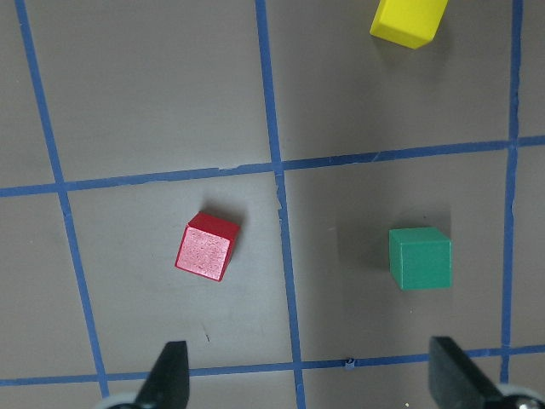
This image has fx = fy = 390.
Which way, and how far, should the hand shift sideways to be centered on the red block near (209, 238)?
Maybe 7.8 cm to the left.
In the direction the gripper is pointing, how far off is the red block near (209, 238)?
Around 22.2 cm to go.
